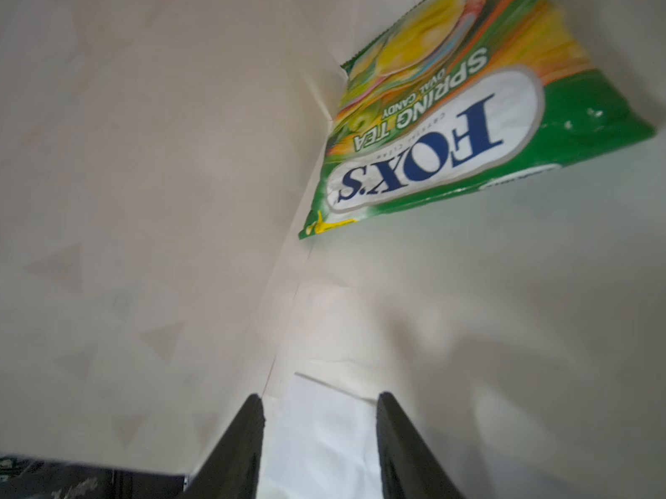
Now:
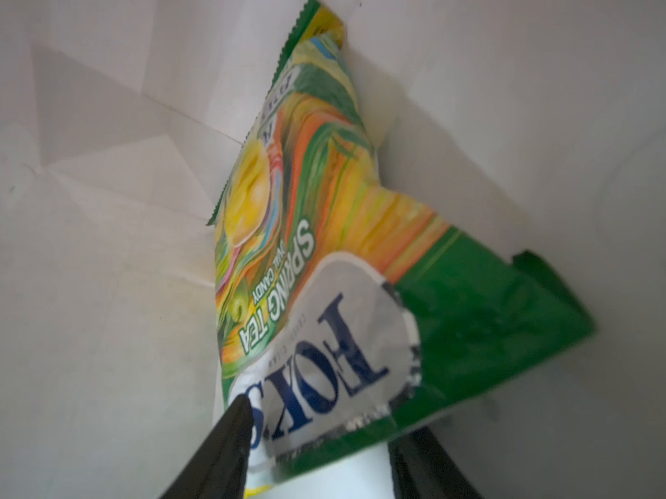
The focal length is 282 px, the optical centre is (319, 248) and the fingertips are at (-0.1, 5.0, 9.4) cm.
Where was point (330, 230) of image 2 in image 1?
[509, 52]
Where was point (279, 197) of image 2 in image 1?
[460, 35]
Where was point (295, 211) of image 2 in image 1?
[476, 43]
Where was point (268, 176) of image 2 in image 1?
[454, 21]
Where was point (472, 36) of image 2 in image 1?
out of view
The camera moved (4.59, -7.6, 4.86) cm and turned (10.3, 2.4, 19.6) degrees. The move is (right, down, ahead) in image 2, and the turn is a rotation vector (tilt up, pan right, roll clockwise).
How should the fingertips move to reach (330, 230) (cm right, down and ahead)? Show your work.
Same point in image 1: (509, 52)
Lens distortion: small
Corrected for the turn = (509, 52) rotated by (-10.3, -2.4, -19.6) degrees = (415, 80)
Disparity in y = 80 - 230 = -150 px
Pixels from centre = 80 - 248 = -168 px
Depth = (focal length · move down - pixels from centre · move ahead) / disparity = (282 · (-7.6) - (-168) · 4.86) / (-150) = (-2143.2 - (-816.48)) / (-150) = -1326.72 / (-150) = 8.8 cm
Right of the camera = (x - centre x) · depth / focal length = (330 - 319) · 8.8 / 282 = 0.3 cm
Down from the camera = (y - centre y) · depth / focal length = (230 - 248) · 8.8 / 282 = -0.6 cm
From the fingertips = (right, down, depth) - fingertips = (0.3, -0.6, 8.8) - (-0.1, 5.0, 9.4) = (0.4, -5.6, -0.6) cm
Is that point where the fingertips would close? no
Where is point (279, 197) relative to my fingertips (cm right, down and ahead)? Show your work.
Same point in image 1: (460, 35)
Lens distortion: small
Corrected for the turn = (460, 35) rotated by (-10.3, -2.4, -19.6) degrees = (370, 80)
Disparity in y = 80 - 197 = -117 px
Pixels from centre = 80 - 248 = -168 px
Depth = (focal length · move down - pixels from centre · move ahead) / disparity = (282 · (-7.6) - (-168) · 4.86) / (-117) = (-2143.2 - (-816.48)) / (-117) = -1326.72 / (-117) = 11.3 cm
Right of the camera = (x - centre x) · depth / focal length = (279 - 319) · 11.3 / 282 = -1.6 cm
Down from the camera = (y - centre y) · depth / focal length = (197 - 248) · 11.3 / 282 = -2.0 cm
From the fingertips = (right, down, depth) - fingertips = (-1.6, -2.0, 11.3) - (-0.1, 5.0, 9.4) = (-1.5, -7.0, 1.9) cm
Is that point where the fingertips would close? no
